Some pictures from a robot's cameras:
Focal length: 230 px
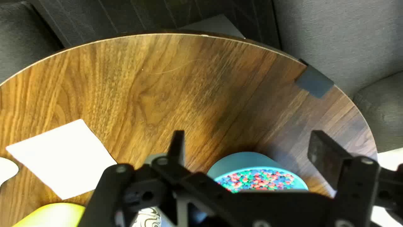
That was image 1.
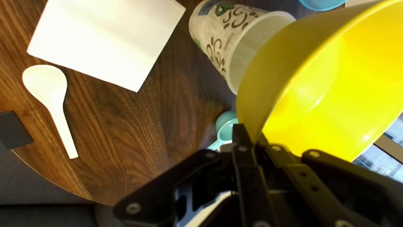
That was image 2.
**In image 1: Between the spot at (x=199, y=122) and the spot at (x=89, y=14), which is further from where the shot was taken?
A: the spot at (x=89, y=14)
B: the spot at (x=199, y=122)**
A

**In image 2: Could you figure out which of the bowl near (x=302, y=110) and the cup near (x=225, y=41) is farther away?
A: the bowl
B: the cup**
A

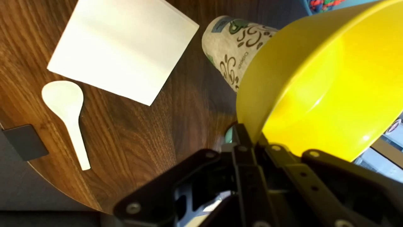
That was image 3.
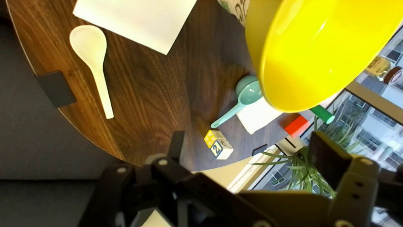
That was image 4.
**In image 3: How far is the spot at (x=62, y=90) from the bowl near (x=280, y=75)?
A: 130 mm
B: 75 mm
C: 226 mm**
C

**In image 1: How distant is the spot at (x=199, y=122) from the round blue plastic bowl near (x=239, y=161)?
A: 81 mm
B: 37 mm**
A

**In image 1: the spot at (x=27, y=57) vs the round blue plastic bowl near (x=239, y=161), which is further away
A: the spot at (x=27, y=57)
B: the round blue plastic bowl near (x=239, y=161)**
A

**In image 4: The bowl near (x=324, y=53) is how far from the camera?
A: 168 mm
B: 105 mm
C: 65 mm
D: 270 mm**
D

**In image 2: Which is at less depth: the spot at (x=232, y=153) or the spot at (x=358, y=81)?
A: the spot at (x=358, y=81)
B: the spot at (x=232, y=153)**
B

